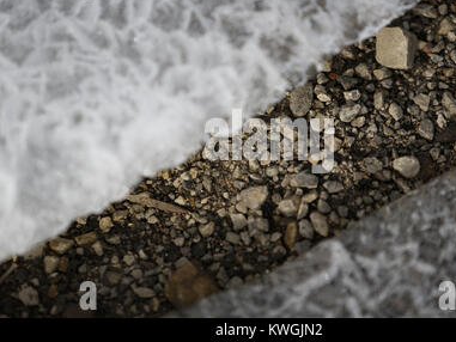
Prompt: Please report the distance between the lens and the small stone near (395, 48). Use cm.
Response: 44.0 cm.

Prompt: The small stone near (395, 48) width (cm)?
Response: 2.7 cm.

